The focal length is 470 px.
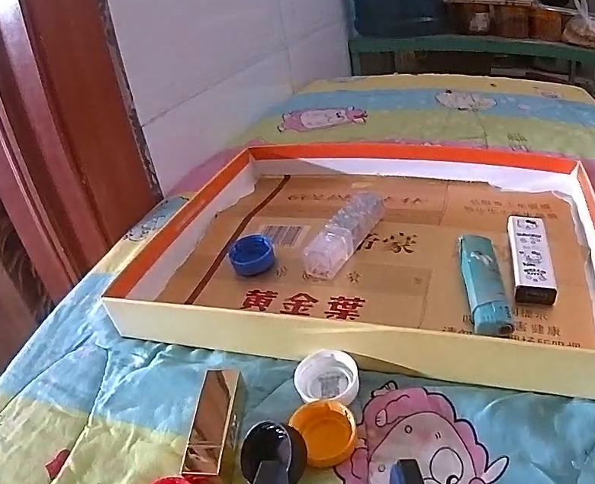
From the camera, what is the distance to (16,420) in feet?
0.795

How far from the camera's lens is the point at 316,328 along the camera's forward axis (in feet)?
0.731

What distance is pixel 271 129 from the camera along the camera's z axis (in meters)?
0.606

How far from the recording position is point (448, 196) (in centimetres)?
36.8

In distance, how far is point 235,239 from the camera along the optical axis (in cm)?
35.8

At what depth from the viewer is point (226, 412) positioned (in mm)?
204

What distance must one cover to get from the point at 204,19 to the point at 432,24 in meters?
0.875

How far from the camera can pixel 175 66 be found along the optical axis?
19.59 inches

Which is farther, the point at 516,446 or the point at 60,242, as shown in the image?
the point at 60,242

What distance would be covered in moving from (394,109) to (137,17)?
0.348 m

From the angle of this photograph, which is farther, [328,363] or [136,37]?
[136,37]

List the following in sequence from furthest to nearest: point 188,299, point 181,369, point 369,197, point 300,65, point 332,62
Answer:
point 332,62
point 300,65
point 369,197
point 188,299
point 181,369

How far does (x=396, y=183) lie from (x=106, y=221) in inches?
10.47

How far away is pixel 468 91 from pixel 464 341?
579 millimetres

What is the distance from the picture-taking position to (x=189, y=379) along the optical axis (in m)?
0.243

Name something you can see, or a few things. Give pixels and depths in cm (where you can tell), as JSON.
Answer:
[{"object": "tray", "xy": [371, 347], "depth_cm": 21.8}, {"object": "blue cap", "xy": [252, 257], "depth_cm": 32.6}, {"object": "clear bottle", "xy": [344, 229]}, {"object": "lighter", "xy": [483, 282], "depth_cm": 25.0}, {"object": "white stick", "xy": [532, 259], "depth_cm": 26.3}]

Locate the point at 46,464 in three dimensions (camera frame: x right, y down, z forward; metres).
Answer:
(-0.143, 0.112, 0.211)

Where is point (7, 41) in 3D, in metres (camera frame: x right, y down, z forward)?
(-0.250, -0.190, 0.325)
